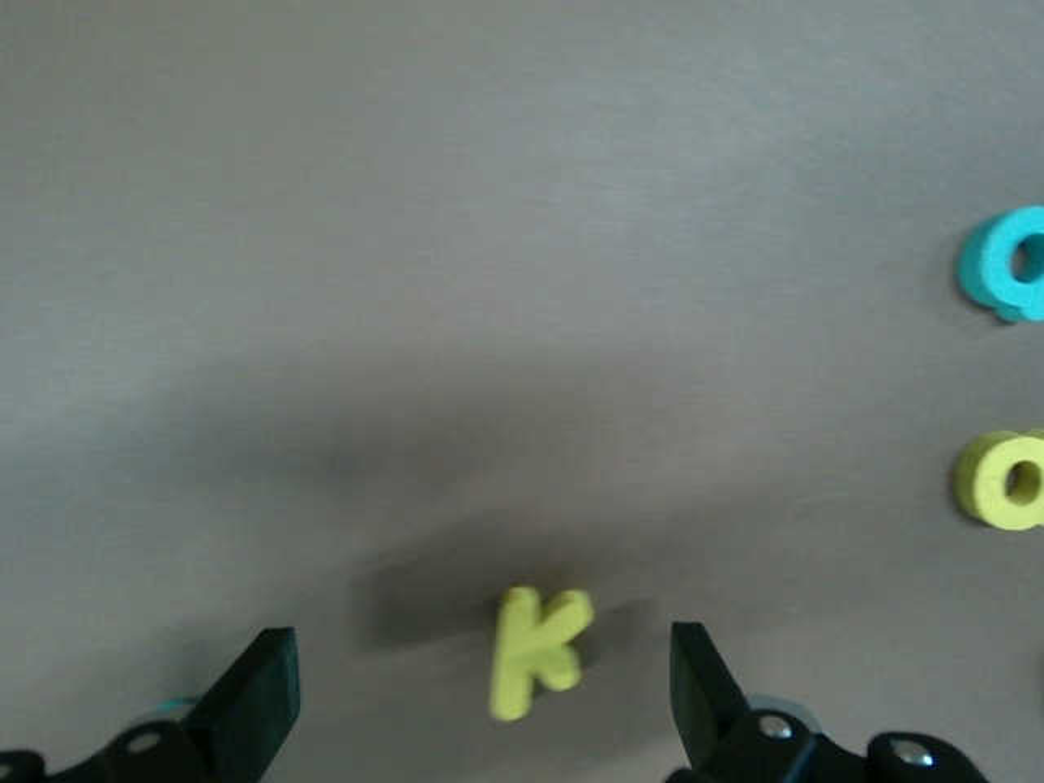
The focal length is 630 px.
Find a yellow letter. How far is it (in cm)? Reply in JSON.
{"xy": [534, 637], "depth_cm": 15.9}
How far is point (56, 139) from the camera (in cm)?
14.4
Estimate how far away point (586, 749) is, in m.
0.172
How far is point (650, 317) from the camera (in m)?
0.155
